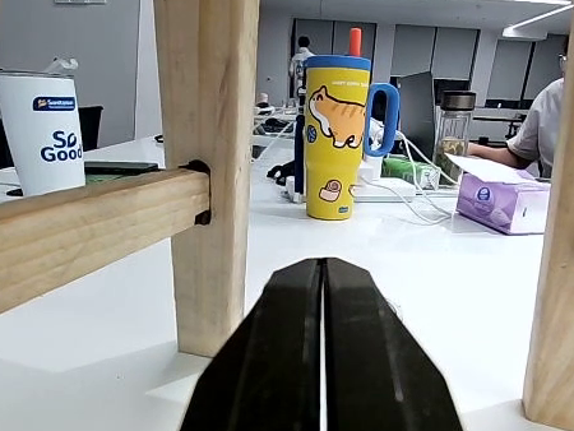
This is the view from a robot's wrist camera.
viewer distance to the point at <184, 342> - 23.5 centimetres
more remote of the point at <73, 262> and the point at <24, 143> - the point at <24, 143>
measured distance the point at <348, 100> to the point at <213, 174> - 35.2 centimetres
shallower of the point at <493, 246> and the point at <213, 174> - the point at <213, 174>
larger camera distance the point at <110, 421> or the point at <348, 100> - the point at <348, 100>
